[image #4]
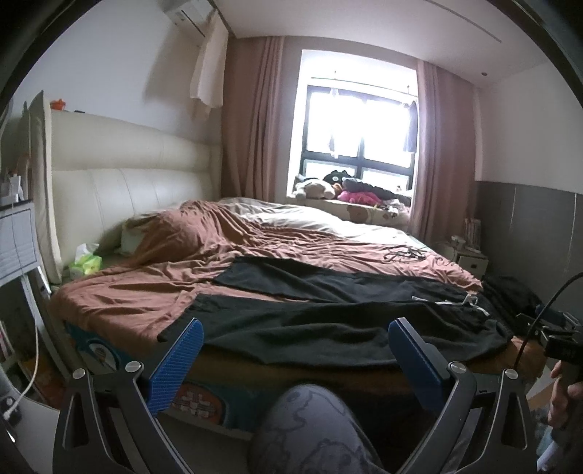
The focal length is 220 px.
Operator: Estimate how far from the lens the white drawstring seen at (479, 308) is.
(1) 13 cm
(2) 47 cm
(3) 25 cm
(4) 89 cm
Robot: 2
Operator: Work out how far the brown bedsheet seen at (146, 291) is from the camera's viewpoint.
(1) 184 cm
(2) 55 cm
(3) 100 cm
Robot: 2
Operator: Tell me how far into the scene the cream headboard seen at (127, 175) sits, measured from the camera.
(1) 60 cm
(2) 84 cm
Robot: 2
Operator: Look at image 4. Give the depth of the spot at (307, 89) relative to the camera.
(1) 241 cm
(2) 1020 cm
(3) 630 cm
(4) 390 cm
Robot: 1
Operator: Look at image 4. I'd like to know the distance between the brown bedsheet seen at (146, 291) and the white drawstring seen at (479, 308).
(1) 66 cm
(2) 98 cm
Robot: 2
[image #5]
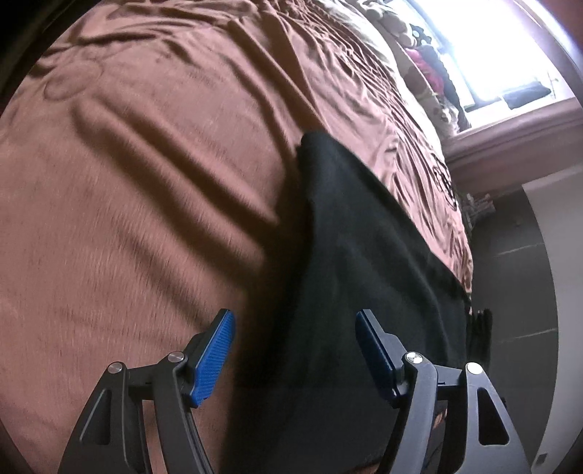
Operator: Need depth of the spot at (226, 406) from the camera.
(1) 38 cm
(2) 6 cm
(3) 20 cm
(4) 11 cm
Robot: 4
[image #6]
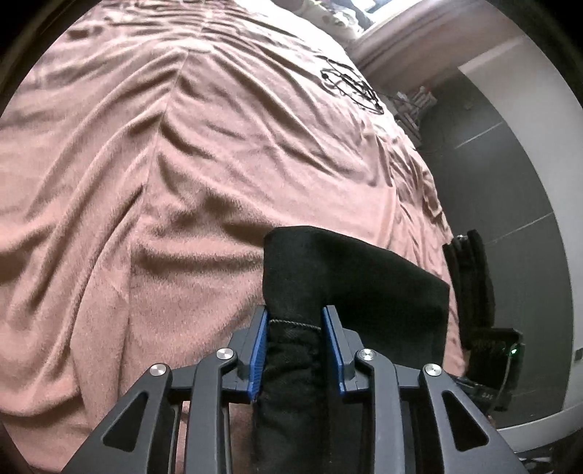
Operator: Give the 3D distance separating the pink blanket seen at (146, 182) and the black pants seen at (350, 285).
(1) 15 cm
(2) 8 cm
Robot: 1
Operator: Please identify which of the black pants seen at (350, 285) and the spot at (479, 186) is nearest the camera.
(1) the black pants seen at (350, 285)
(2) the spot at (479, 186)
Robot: 1
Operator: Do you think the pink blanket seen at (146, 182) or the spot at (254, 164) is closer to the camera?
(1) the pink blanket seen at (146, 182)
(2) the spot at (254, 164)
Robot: 1
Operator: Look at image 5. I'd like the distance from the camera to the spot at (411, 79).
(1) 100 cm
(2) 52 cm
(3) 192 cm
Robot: 1
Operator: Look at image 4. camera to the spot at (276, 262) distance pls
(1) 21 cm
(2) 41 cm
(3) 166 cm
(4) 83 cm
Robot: 4
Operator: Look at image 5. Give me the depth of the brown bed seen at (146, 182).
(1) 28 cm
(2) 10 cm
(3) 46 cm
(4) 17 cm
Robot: 2
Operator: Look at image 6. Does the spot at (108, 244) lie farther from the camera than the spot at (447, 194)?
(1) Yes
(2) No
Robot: 2
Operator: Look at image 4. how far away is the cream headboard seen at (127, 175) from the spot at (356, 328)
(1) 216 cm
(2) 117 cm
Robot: 2
